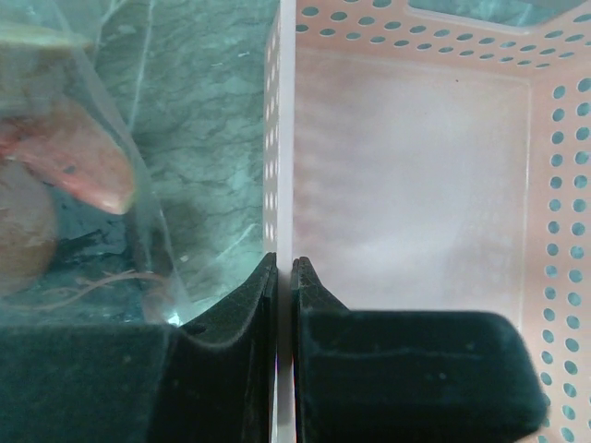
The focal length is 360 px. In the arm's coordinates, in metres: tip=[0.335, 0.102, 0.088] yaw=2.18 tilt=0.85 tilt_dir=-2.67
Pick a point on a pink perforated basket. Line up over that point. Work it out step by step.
Pink perforated basket: pixel (428, 142)
Spot straight below the gripper: (278, 240)
Error right in the image ≈ 0.099 m
Error up in the image ≈ 0.064 m
Image right, in the arm's axes = (cos(yaw), sin(yaw)) = (cos(2.18), sin(2.18)) = (-0.572, 0.820)
Image up, in the arm's axes = (-sin(yaw), cos(yaw)) = (-0.820, -0.572)
Move = error right × image right + error up × image up = 0.099 × (-0.572, 0.820) + 0.064 × (-0.820, -0.572) = (-0.109, 0.045) m
New position = tip + move = (0.335, 0.102) + (-0.109, 0.045) = (0.226, 0.147) m
Length of the move = √((-0.109)² + 0.045²) = 0.118 m
Lined up before the move (within 0.02 m)? 0.118 ≥ 0.02, so no
